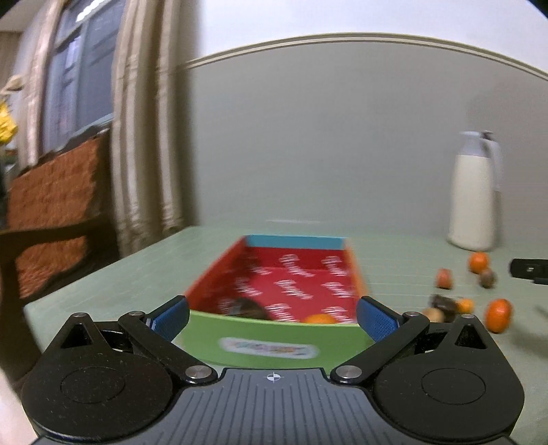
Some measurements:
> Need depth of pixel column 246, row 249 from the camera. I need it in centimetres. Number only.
41.6
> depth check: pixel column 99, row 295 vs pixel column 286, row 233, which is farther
pixel column 286, row 233
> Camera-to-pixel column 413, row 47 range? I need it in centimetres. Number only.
46.7
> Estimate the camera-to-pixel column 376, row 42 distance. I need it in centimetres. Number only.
49.9
